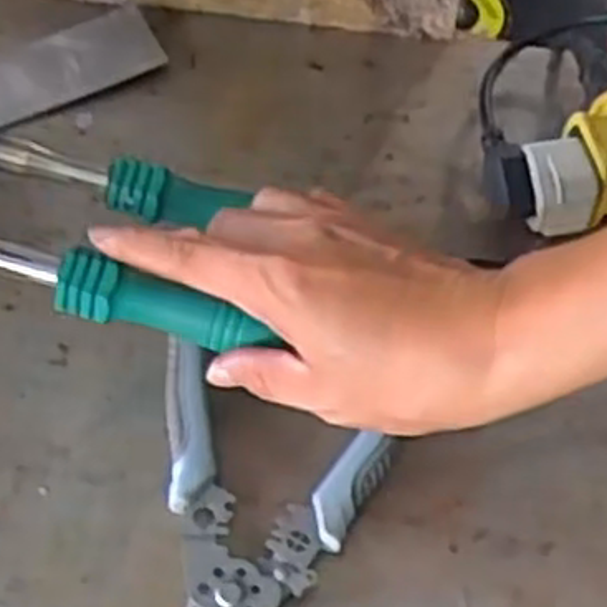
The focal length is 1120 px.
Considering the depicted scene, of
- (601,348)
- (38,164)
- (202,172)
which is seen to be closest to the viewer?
(601,348)

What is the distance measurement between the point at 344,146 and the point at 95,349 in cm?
17.2

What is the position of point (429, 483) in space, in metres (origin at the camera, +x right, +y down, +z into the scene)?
(0.054, 0.078, 0.483)

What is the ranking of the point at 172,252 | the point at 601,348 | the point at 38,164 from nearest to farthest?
the point at 601,348 → the point at 172,252 → the point at 38,164

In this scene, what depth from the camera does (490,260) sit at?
55.1 centimetres

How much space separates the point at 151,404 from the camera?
0.504 metres

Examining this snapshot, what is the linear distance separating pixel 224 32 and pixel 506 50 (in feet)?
0.503

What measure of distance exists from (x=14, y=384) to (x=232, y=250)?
0.144m

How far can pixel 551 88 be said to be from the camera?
622 mm

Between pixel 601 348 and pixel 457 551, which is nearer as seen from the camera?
pixel 601 348

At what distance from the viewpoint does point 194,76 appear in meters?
0.618

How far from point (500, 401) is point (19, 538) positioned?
21.0cm

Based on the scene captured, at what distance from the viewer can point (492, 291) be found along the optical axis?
0.414 meters

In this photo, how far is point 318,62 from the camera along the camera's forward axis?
2.061 feet

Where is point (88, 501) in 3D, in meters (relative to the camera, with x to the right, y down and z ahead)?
(-0.093, 0.086, 0.474)

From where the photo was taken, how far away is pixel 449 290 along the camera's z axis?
41.7 centimetres

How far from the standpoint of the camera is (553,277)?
1.327 feet

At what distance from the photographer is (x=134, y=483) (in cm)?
47.9

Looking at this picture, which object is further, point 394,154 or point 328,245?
point 394,154

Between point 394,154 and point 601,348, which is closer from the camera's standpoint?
point 601,348

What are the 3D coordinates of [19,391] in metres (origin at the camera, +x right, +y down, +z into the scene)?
(-0.131, 0.040, 0.508)

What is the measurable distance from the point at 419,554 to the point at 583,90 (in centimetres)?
26.3
